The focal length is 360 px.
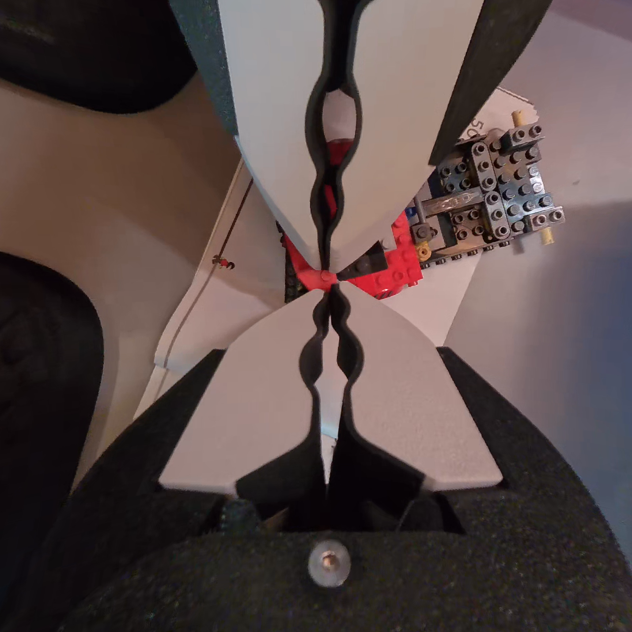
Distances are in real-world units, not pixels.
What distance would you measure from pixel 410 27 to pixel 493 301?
13.4 centimetres

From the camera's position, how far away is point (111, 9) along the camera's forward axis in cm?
16.3

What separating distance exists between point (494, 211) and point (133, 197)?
0.583 feet

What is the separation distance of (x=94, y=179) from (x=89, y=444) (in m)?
0.129

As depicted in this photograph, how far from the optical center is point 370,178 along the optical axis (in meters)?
0.105

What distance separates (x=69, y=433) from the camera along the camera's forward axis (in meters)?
0.170

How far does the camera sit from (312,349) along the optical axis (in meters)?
0.097

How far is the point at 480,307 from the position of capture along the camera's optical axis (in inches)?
7.01

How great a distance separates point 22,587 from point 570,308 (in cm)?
29.3

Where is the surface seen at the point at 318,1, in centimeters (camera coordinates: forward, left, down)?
(8.2, -0.1, -7.2)

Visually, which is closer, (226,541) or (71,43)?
(226,541)

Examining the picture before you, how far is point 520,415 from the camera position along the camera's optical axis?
7.4 centimetres

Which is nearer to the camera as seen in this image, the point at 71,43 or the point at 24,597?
the point at 24,597

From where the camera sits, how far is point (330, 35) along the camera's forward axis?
86 mm

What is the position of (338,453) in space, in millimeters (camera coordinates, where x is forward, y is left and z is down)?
(175, -12, 69)

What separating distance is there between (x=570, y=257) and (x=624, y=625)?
17.6cm

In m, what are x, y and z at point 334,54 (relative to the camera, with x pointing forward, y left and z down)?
(0.098, -0.006, -0.071)

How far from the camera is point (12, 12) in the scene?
0.535 ft

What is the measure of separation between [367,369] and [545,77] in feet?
0.641

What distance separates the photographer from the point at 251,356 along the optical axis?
0.094 metres
